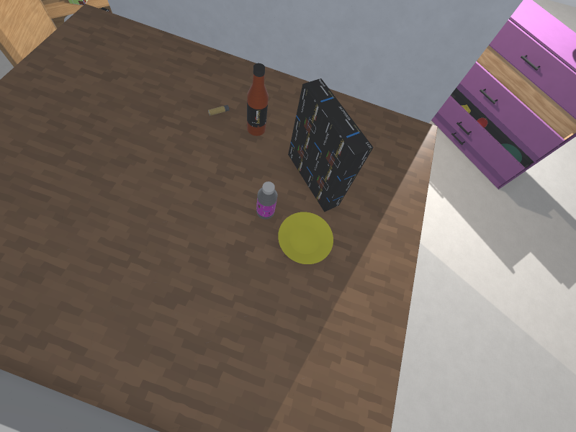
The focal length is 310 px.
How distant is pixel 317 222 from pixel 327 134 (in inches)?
10.08

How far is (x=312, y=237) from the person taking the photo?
0.86 meters

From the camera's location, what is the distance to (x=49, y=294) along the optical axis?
0.72 meters

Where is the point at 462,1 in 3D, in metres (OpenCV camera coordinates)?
(0.490, -0.603, 0.876)

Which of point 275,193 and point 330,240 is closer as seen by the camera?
point 275,193

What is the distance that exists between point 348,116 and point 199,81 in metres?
0.61

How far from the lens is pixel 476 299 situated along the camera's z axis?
169.6 cm

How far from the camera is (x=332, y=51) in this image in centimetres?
113.0

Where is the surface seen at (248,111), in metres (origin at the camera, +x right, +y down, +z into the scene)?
(-0.114, -0.305, 0.910)

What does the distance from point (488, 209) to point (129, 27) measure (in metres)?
2.11

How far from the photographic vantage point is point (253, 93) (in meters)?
0.85

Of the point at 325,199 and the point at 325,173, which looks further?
the point at 325,199

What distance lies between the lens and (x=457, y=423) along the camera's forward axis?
4.683 feet

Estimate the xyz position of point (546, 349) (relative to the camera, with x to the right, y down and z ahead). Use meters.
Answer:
(1.348, 0.695, 1.626)

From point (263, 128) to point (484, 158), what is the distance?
1.60 metres

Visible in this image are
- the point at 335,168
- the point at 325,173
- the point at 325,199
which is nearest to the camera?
the point at 335,168

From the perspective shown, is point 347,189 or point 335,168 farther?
point 347,189

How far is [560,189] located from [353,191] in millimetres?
2010

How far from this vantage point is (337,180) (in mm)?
762

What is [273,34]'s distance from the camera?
115.0 centimetres

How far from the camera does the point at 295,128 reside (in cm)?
85.4

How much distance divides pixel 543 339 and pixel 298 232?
165.1 cm

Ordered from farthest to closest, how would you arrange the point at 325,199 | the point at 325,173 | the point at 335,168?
the point at 325,199 → the point at 325,173 → the point at 335,168
